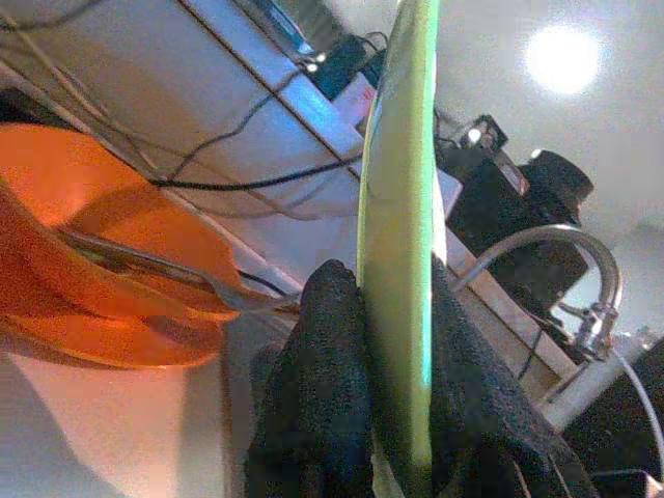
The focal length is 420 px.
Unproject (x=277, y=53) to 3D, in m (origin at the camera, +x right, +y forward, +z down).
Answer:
(-0.058, 0.429, -0.199)

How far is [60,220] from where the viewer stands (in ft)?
0.97

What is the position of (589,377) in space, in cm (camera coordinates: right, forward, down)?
(40.1, 65.2, 20.4)

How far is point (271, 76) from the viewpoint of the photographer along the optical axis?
1.434 feet

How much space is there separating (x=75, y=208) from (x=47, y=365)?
136 millimetres

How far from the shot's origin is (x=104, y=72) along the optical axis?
1.339ft

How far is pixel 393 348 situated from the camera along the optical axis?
69mm

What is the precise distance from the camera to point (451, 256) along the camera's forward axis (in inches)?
22.83

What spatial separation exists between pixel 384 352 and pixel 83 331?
23.3cm

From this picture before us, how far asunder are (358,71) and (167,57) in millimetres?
228

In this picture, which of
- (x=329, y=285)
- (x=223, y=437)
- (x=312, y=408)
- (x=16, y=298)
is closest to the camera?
(x=312, y=408)

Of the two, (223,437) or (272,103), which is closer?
(223,437)

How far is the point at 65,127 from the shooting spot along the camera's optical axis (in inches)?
15.73

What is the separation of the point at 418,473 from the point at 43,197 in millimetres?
304

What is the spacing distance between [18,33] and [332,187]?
33.5 centimetres

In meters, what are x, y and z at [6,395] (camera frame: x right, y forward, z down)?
(-0.147, 0.188, 0.067)

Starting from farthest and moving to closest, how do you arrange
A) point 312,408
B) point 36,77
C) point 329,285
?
point 36,77
point 329,285
point 312,408

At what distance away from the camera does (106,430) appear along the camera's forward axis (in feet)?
0.69

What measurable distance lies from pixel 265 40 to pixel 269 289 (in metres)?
0.29

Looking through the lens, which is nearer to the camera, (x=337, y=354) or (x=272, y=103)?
(x=337, y=354)

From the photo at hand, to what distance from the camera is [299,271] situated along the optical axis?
0.56 meters

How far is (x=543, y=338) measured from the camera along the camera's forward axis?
26.48 inches

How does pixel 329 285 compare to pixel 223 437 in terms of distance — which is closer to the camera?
pixel 329 285
